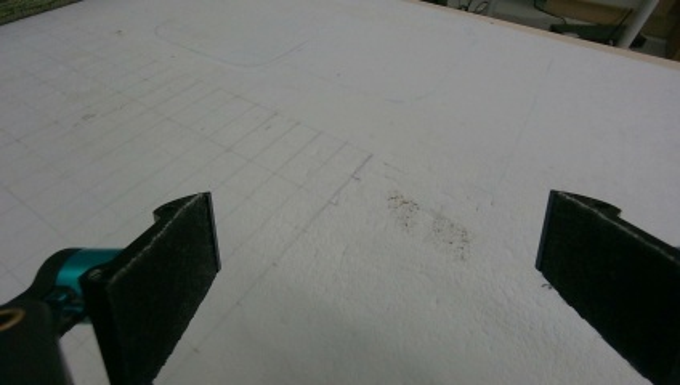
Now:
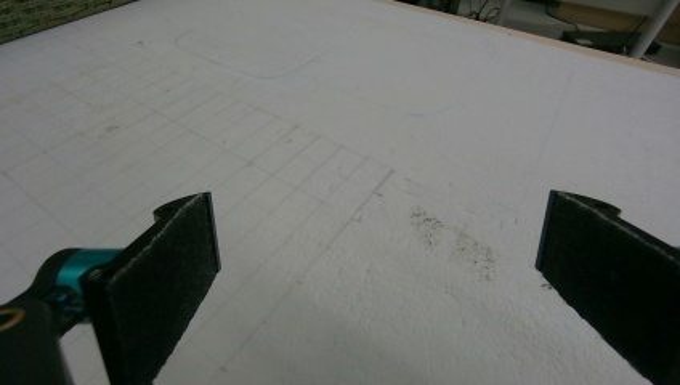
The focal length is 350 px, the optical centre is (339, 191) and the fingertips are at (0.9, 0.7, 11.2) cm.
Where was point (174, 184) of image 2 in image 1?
[150, 171]
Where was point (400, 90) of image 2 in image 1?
[381, 77]
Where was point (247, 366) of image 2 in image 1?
[221, 346]
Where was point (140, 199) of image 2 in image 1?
[115, 186]
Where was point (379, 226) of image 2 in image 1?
[356, 209]
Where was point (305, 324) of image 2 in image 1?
[279, 305]
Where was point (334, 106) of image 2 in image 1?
[314, 93]
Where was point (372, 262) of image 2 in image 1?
[348, 244]
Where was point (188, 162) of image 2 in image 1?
[165, 149]
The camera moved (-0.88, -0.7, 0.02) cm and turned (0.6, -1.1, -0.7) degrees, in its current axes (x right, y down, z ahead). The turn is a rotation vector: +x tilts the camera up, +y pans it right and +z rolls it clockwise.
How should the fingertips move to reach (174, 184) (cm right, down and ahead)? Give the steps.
Same point in image 1: (150, 171)
Lens distortion: small
With the camera's turn undone = (150, 171) rotated by (-0.6, 1.1, 0.7) degrees = (159, 173)
Parallax in x = 159 - 174 = -15 px
Pixels from centre = 159 - 339 = -180 px
Depth = (focal length * move right - pixels from centre * move ahead) / parallax = (350 * (-0.88) - (-180) * 0.02) / (-15) = (-308 - (-3.6)) / (-15) = -304.4 / (-15) = 20.3 cm
Right of the camera = (x - centre x) * depth / focal length = (174 - 339) * 20.3 / 350 = -9.6 cm
Down from the camera = (y - centre y) * depth / focal length = (184 - 191) * 20.3 / 350 = -0.4 cm
Offset = (right, down, depth) - fingertips = (-9.6, -0.4, 20.3) - (0.9, 0.7, 11.2) = (-10.5, -1.1, 9.1) cm
Between the fingers? no
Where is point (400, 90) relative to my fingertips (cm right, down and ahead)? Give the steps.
Same point in image 1: (381, 77)
Lens distortion: small
With the camera's turn undone = (381, 77) rotated by (-0.6, 1.1, 0.7) degrees = (389, 81)
Parallax in x = 389 - 400 = -11 px
Pixels from centre = 389 - 339 = 50 px
Depth = (focal length * move right - pixels from centre * move ahead) / parallax = (350 * (-0.88) - 50 * 0.02) / (-11) = (-308 - 1) / (-11) = -309 / (-11) = 28.1 cm
Right of the camera = (x - centre x) * depth / focal length = (400 - 339) * 28.1 / 350 = 4.9 cm
Down from the camera = (y - centre y) * depth / focal length = (90 - 191) * 28.1 / 350 = -8.1 cm
Offset = (right, down, depth) - fingertips = (4.9, -8.1, 28.1) - (0.9, 0.7, 11.2) = (4.0, -8.8, 16.9) cm
Between the fingers? no
